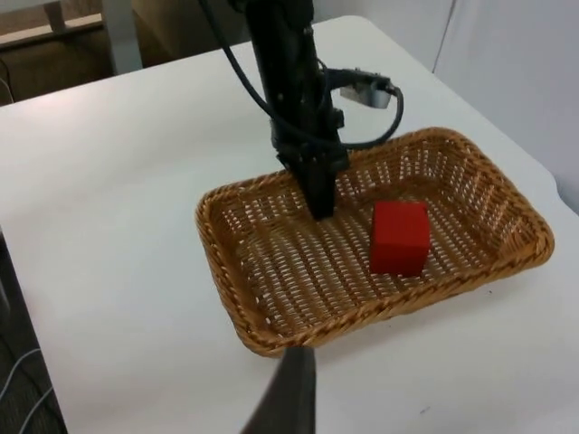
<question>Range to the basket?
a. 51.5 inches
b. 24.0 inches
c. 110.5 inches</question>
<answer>b</answer>
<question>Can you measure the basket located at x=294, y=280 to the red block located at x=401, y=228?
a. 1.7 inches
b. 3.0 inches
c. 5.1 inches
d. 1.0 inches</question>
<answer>c</answer>
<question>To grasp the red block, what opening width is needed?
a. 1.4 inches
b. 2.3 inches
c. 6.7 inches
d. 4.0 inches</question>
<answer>b</answer>
